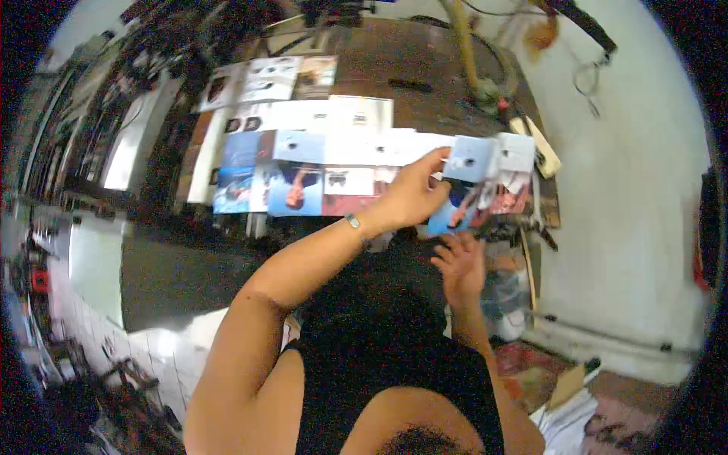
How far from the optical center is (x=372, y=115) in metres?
0.50

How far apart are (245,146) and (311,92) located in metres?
0.21

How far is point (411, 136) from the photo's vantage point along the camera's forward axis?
47.1 cm

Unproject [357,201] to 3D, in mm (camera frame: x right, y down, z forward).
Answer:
(-1, -54, 471)

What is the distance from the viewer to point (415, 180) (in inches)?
12.06

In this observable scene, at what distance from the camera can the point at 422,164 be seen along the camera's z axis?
1.002ft

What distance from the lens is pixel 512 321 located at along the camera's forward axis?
770 mm

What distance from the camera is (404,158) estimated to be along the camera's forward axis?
46.2 cm

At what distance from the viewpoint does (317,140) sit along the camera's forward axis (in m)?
0.46

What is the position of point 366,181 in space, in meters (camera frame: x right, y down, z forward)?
(0.018, -0.092, 0.462)

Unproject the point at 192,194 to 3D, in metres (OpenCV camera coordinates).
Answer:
(-0.396, -0.080, 0.459)

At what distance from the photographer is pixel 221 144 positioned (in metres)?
0.47

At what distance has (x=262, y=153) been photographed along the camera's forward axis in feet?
1.52
